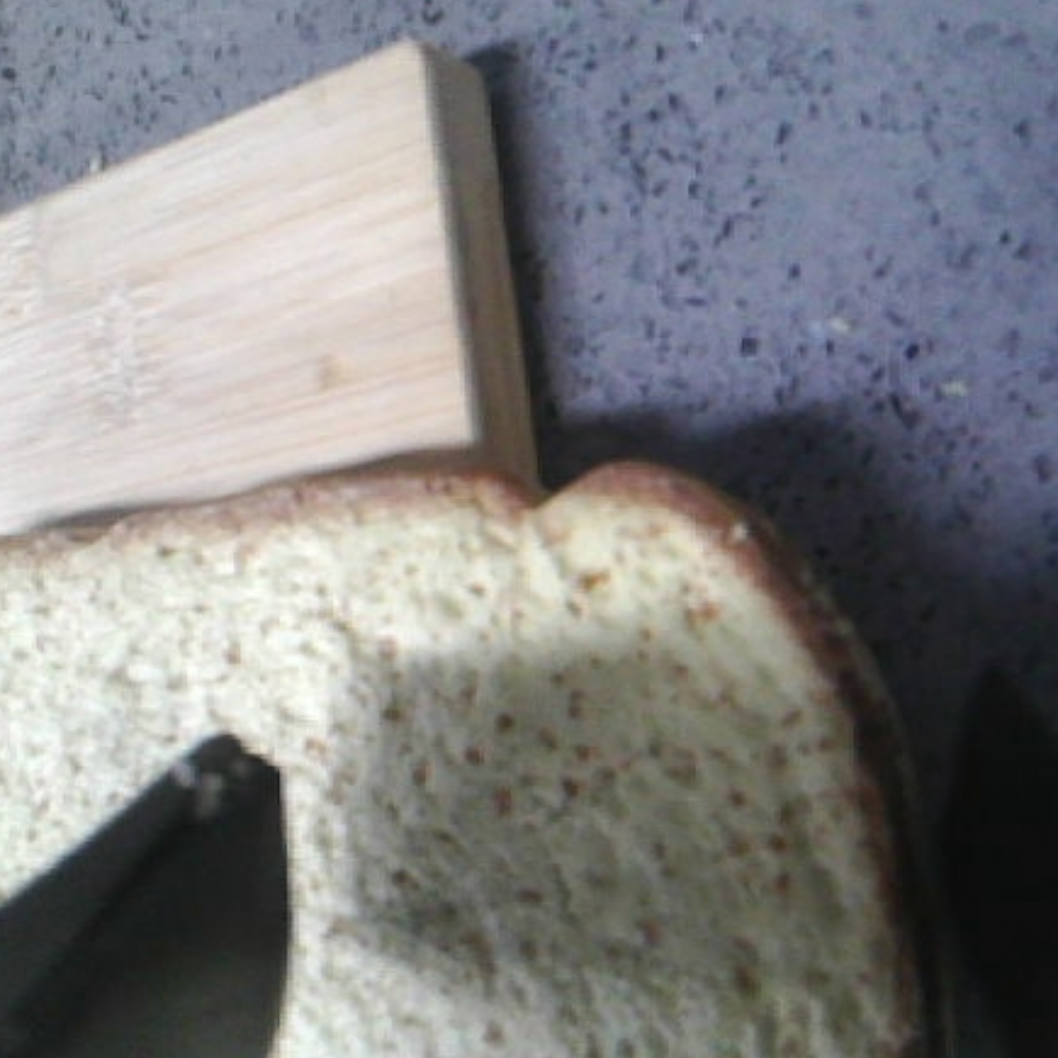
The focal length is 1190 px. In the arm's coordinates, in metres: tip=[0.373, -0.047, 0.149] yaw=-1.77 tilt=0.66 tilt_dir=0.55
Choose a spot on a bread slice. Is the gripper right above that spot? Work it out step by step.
Bread slice: pixel (582, 745)
Spot straight below the gripper: (650, 801)
Error right in the picture ≈ -0.008 m
Error up in the picture ≈ 0.005 m
Picture right, in the arm's axes = (cos(yaw), sin(yaw)) = (cos(-1.77), sin(-1.77)) = (-0.198, -0.980)
Picture up, in the arm's axes = (-sin(yaw), cos(yaw)) = (0.980, -0.198)
Move = error right × picture right + error up × picture up = -0.008 × (-0.198, -0.980) + 0.005 × (0.980, -0.198) = (0.006, 0.007) m
New position = tip + move = (0.373, -0.047) + (0.006, 0.007) = (0.379, -0.040) m
Length of the move = √(0.006² + 0.007²) = 0.009 m
Lined up (within 0.02 m)? 0.009 < 0.02, so yes
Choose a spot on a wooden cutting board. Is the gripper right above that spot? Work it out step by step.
Wooden cutting board: pixel (263, 300)
Spot straight below the gripper: (650, 801)
Error right in the picture ≈ -0.067 m
Error up in the picture ≈ 0.066 m
Picture right, in the arm's axes = (cos(yaw), sin(yaw)) = (cos(-1.77), sin(-1.77)) = (-0.198, -0.980)
Picture up, in the arm's axes = (-sin(yaw), cos(yaw)) = (0.980, -0.198)
Move = error right × picture right + error up × picture up = -0.067 × (-0.198, -0.980) + 0.066 × (0.980, -0.198) = (0.078, 0.053) m
New position = tip + move = (0.373, -0.047) + (0.078, 0.053) = (0.451, 0.006) m
Length of the move = √(0.078² + 0.053²) = 0.094 m
Lined up (within 0.02 m)? 0.094 ≥ 0.02, so no
